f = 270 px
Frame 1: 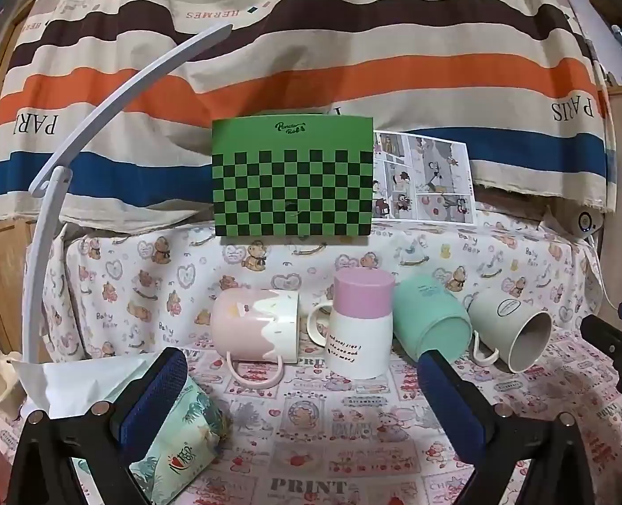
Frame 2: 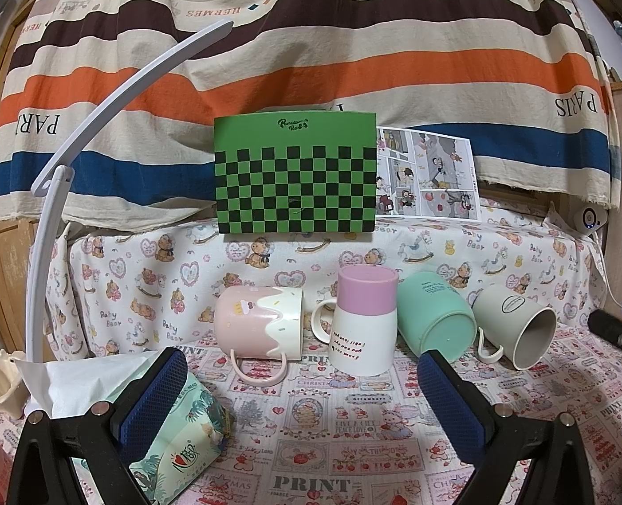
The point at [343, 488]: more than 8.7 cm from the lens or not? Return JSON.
{"value": true}
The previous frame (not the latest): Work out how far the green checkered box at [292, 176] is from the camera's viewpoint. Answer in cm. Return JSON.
{"value_cm": 27.9}
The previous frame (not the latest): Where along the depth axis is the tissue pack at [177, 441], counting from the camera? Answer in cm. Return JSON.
{"value_cm": 13.7}
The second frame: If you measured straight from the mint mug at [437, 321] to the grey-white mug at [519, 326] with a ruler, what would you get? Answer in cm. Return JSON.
{"value_cm": 11.0}
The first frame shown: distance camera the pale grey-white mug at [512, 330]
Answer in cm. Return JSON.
{"value_cm": 23.9}
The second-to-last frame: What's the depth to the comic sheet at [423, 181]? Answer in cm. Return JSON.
{"value_cm": 41.3}
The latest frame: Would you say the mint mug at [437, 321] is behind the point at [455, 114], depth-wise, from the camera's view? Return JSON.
{"value": false}
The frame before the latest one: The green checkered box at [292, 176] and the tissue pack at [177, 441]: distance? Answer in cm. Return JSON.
{"value_cm": 26.2}
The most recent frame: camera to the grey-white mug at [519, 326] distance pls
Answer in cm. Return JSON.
{"value_cm": 23.3}
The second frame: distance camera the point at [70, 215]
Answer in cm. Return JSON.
{"value_cm": 28.9}
